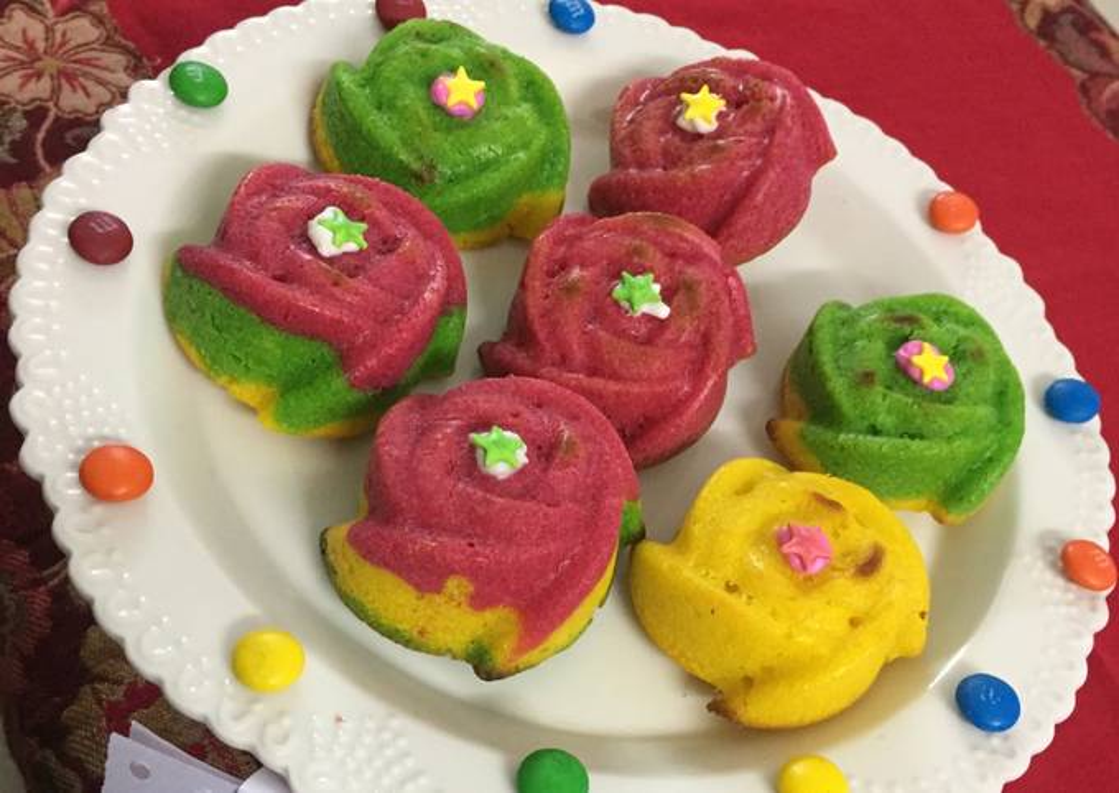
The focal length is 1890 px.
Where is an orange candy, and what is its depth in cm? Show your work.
Pixel: (116, 473)
Edge pixels: (78, 471), (153, 474)
Size in pixels = sqrt((153 - 78)^2 + (474 - 471)^2) = 75 px
Real size ≈ 1.3 cm
Distance = focal length * real size / size in pixels = 1890 * 1.3 / 75 = 32.8 cm
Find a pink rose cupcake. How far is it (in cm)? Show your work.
Pixel: (631, 324)
Edge pixels: (529, 262), (726, 384)
Size in pixels = sqrt((726 - 529)^2 + (384 - 262)^2) = 232 px
Real size ≈ 4.6 cm
Distance = focal length * real size / size in pixels = 1890 * 4.6 / 232 = 37.5 cm
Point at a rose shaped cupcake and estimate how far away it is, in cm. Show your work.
Pixel: (487, 522)
Edge pixels: (369, 624), (603, 420)
Size in pixels = sqrt((603 - 369)^2 + (624 - 420)^2) = 310 px
Real size ≈ 5.6 cm
Distance = focal length * real size / size in pixels = 1890 * 5.6 / 310 = 34.1 cm
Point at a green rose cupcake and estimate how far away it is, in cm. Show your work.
Pixel: (450, 129)
Edge pixels: (331, 73), (565, 185)
Size in pixels = sqrt((565 - 331)^2 + (185 - 73)^2) = 259 px
Real size ≈ 5.4 cm
Distance = focal length * real size / size in pixels = 1890 * 5.4 / 259 = 39.4 cm
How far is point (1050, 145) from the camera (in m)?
0.525
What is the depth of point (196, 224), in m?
0.382
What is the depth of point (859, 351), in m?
0.386
